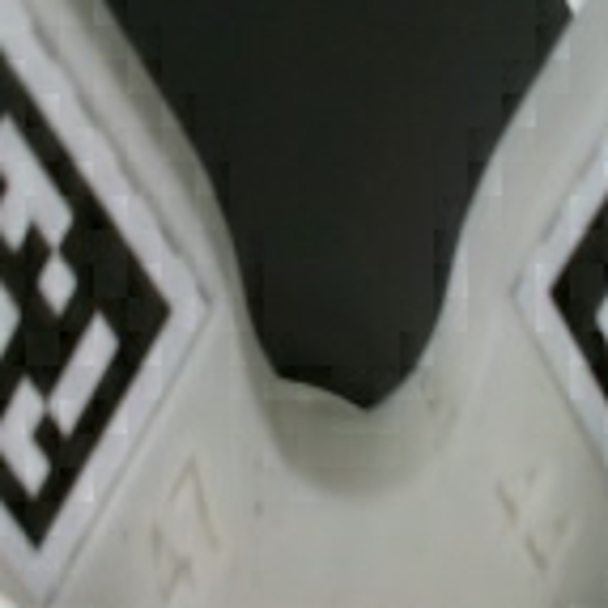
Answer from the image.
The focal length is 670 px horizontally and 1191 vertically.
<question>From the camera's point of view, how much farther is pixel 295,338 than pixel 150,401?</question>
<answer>Just about 143 mm.</answer>
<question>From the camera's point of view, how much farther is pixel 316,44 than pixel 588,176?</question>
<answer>Just about 133 mm.</answer>
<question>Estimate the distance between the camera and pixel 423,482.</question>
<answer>I'd estimate 69 mm.</answer>
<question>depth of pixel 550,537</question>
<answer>I'd say 71 mm.</answer>
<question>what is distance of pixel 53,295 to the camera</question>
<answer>The camera is 61 mm from pixel 53,295.</answer>
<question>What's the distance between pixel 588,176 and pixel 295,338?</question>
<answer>148 mm or so.</answer>
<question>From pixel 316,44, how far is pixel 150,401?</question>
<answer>Straight line: 141 mm.</answer>
